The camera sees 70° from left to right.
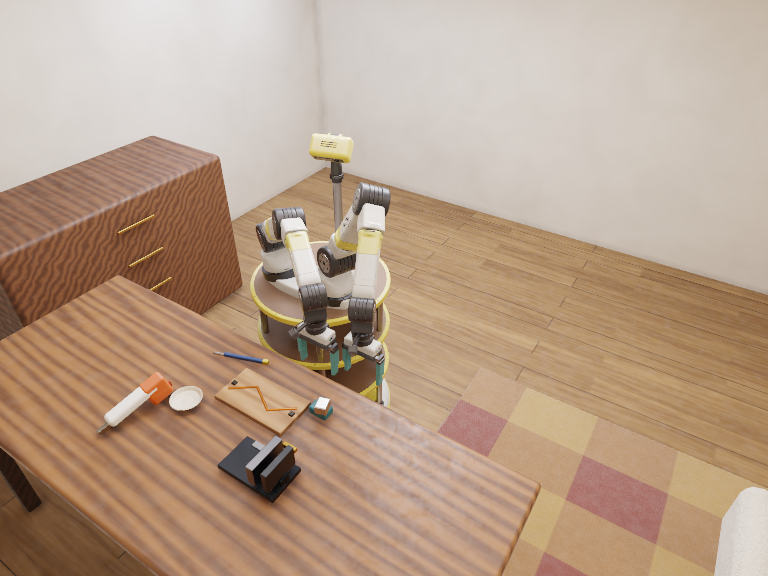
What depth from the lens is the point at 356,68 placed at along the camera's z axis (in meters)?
4.528

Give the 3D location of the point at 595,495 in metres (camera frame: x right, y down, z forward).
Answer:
(0.954, 0.936, 2.453)

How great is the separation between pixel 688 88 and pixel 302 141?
3.008 metres

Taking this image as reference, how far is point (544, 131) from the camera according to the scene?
155.28 inches

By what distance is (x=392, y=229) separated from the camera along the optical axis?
14.230ft

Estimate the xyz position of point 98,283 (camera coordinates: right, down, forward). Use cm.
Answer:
(-143.4, -2.3, 273.3)

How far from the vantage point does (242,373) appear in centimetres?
195.4

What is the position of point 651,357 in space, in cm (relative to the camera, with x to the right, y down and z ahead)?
(156.8, 40.7, 318.9)

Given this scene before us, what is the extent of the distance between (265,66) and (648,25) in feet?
8.748

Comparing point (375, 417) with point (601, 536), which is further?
point (601, 536)

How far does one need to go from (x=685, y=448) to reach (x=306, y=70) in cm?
389.1

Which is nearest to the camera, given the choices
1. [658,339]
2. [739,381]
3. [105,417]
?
[105,417]

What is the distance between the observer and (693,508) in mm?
2406

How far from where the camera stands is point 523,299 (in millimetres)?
3622

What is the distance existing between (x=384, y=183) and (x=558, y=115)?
1702mm

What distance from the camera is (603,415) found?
111.71 inches

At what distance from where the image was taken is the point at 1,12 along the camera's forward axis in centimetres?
261.9

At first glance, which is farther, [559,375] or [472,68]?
[472,68]

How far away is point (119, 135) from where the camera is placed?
3.345 meters

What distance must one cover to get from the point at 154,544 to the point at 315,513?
17.15 inches

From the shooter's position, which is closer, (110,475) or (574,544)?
(110,475)

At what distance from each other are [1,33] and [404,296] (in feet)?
8.462

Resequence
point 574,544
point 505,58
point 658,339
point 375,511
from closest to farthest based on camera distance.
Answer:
point 375,511 < point 574,544 < point 658,339 < point 505,58
